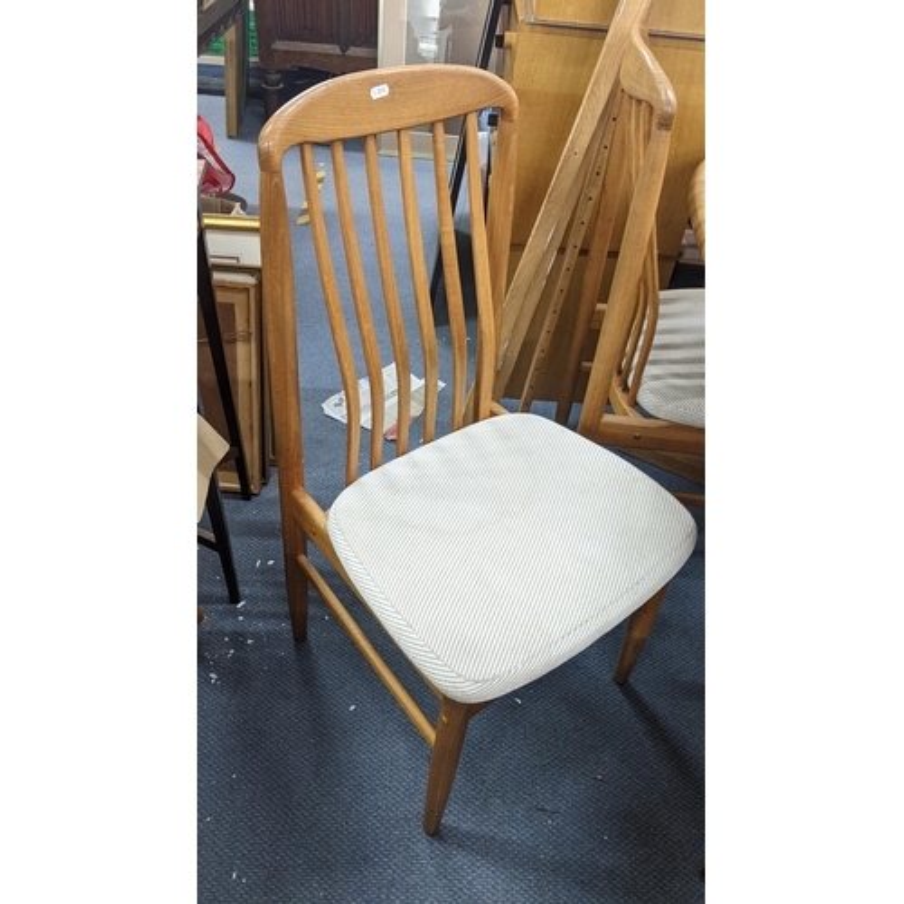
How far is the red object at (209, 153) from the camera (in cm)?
204.1
